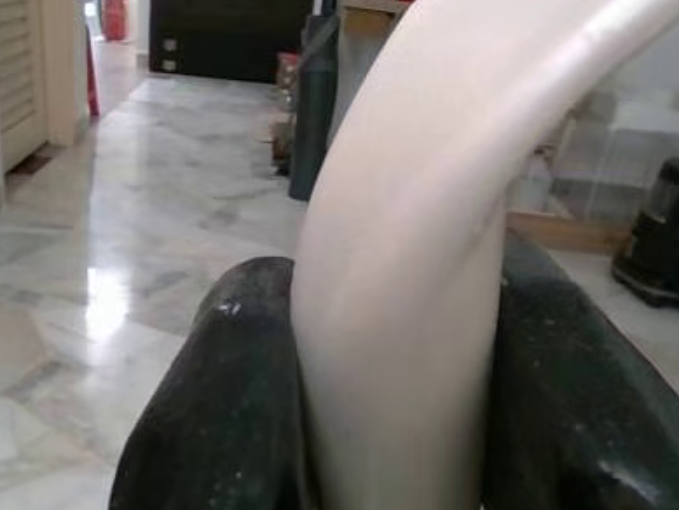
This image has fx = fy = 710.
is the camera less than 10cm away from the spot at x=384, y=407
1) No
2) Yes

2

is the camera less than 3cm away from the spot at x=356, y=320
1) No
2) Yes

1

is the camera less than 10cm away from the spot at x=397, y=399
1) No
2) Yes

2

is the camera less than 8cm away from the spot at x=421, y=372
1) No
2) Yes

2

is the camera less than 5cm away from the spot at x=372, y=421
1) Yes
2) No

2

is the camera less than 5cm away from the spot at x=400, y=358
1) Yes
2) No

2

